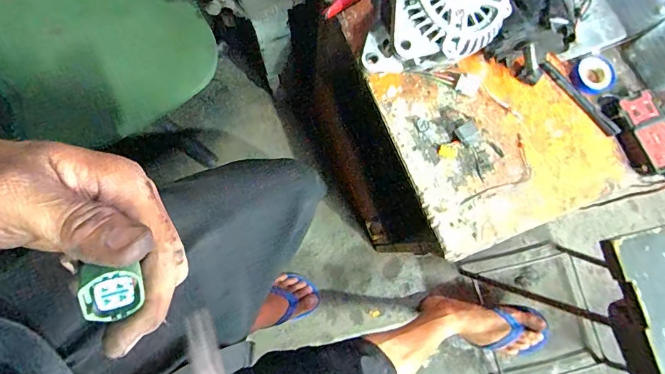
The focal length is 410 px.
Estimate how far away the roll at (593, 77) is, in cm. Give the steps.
Endpoints: (570, 74), (616, 74)
Real size ≈ 6.3 cm
Size in the image = 616 - 570 = 46 px
Distance = focal length * real size / size in the image = 410 * 6.3 / 46 = 56.2 cm
